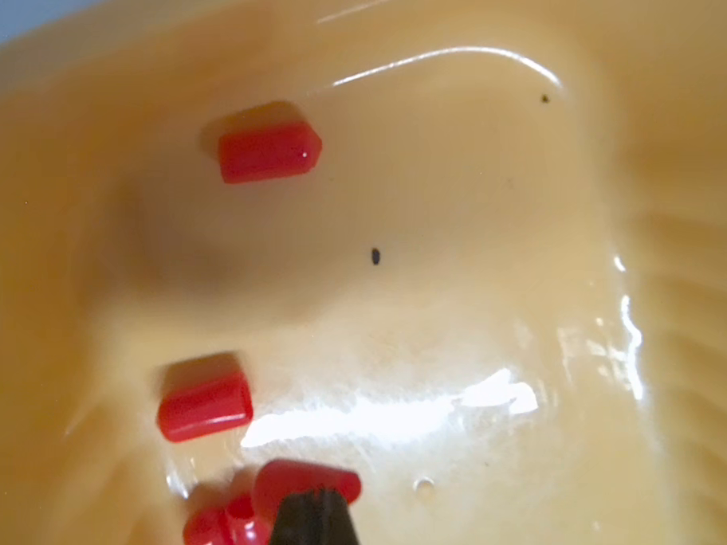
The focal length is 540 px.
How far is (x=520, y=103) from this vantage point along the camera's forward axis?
0.133 meters

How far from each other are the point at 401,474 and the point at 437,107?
93 millimetres

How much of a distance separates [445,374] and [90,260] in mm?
95

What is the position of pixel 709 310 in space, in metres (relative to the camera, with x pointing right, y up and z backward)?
(0.077, -0.007, -0.130)

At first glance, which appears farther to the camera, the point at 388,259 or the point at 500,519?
the point at 500,519

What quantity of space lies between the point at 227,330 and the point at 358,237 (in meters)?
0.040

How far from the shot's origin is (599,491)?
16.4cm

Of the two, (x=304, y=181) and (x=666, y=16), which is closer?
(x=666, y=16)

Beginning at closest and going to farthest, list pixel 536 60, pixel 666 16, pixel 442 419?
pixel 666 16 → pixel 536 60 → pixel 442 419

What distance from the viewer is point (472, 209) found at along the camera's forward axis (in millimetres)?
138

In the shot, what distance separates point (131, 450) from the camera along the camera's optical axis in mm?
137

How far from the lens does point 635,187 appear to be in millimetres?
135

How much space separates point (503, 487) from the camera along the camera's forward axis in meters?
0.159

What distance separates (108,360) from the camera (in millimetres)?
132

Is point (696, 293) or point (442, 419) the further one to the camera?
point (442, 419)

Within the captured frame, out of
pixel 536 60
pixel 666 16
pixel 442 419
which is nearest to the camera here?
pixel 666 16

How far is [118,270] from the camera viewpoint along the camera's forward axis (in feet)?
0.422

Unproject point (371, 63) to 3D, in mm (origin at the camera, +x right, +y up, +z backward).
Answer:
(2, 47, -125)

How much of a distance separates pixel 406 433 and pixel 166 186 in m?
0.088

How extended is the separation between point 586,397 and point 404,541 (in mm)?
62

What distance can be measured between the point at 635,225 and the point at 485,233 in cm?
3.6

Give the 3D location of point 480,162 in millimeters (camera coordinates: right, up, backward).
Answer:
(29, 26, -136)

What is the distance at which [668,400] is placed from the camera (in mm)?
153
